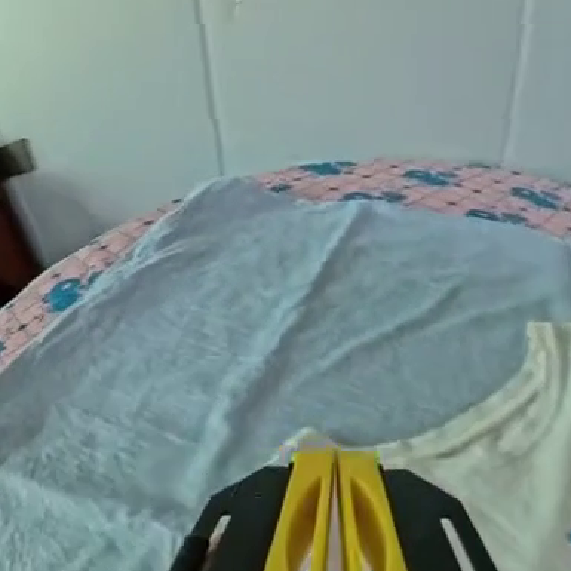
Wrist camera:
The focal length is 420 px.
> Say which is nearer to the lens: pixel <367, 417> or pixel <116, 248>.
Pixel <367, 417>.
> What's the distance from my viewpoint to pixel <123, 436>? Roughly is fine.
35 cm.
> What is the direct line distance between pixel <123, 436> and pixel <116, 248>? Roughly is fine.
42 cm.
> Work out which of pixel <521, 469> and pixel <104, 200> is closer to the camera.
Pixel <521, 469>.
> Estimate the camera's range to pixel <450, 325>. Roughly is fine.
43 cm.
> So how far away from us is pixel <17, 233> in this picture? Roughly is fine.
113 cm.
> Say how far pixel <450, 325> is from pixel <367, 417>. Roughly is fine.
16 cm.
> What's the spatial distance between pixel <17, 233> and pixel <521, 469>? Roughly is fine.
132 cm.
